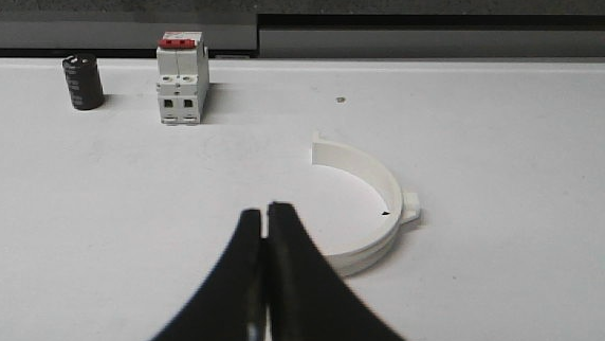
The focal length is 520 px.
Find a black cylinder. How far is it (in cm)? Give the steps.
Location: (81, 74)
Edges: (77, 54), (90, 108)
Span in pixels = √((90 − 77)² + (108 − 54)²) = 56 px
Physical span ≈ 5.2 cm
Depth = focal length × physical span ÷ span in pixels = 520 × 5.2 ÷ 56 = 48.3 cm
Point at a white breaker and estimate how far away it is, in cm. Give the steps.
Location: (183, 84)
Edges: (182, 32), (182, 123)
Span in pixels = 123 − 32 = 91 px
Physical span ≈ 8.2 cm
Depth = focal length × physical span ÷ span in pixels = 520 × 8.2 ÷ 91 = 46.9 cm
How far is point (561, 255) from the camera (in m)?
0.333
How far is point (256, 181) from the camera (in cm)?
40.1
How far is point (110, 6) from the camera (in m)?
0.545
